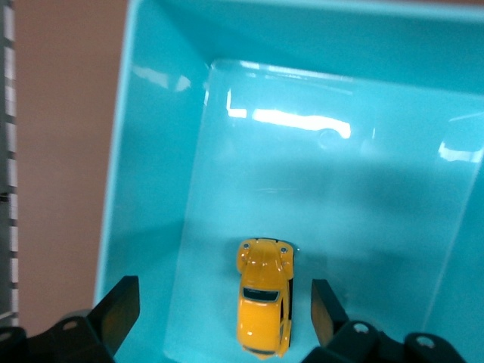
After a 200 millimeters push forward along its pointing axis, is the end effector still shy of the yellow beetle car at (x=265, y=259)?
Answer:
no
Should the arm shift up or down, in the image from its camera, to be aimed at the teal bin at (x=311, y=124)? Tell me briefly.
Answer:
Up from the camera's view.
How much lateral travel brings the tool tip in line with the yellow beetle car at (x=265, y=259)? (in millimeters) Tell me briefly.
Answer:
27 millimeters to the right.
Sideways, where's the teal bin at (x=311, y=124) compared to the fingertips? (in millimeters) Tell me briefly.
Answer:
67 millimeters to the right, more or less.
How far must you still advance to be level with the teal bin at (x=311, y=124)? (in millimeters) Tell me briefly.
Answer:
Something like 94 millimeters.
